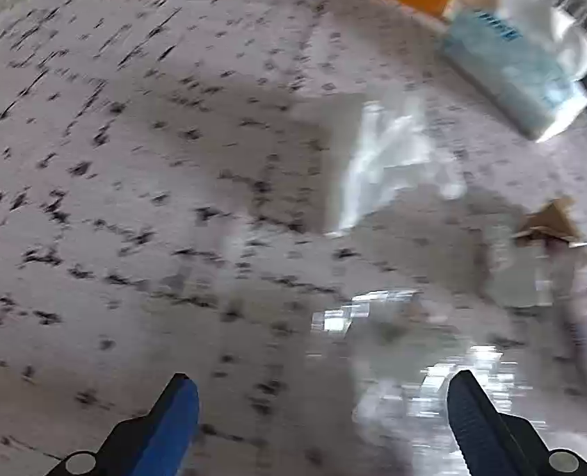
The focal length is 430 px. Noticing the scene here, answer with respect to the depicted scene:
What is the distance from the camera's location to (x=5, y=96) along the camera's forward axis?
18.4cm

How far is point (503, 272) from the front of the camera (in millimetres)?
188

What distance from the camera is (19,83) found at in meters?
0.19

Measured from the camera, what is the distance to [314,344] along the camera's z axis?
6.24 inches

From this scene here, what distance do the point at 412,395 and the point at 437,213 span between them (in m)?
0.11

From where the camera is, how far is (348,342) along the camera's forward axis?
0.16 meters

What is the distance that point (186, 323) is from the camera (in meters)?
0.15

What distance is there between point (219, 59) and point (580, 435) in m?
0.30

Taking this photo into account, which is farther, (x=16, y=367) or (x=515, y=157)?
(x=515, y=157)

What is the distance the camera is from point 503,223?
9.65 inches

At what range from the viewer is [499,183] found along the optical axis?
27.1 centimetres

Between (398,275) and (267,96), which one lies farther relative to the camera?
(267,96)

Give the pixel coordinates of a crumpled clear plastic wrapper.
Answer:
[391, 366]

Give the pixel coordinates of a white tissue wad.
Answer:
(378,158)

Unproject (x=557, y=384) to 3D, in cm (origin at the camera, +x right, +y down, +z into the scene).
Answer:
(13.7, 7.5, 18.3)

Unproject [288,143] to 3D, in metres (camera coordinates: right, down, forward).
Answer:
(-0.003, -0.050, 0.222)

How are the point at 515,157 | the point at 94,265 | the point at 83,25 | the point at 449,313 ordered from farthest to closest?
the point at 515,157, the point at 83,25, the point at 449,313, the point at 94,265

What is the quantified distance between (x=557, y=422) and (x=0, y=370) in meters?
0.24

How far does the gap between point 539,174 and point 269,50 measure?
231 mm
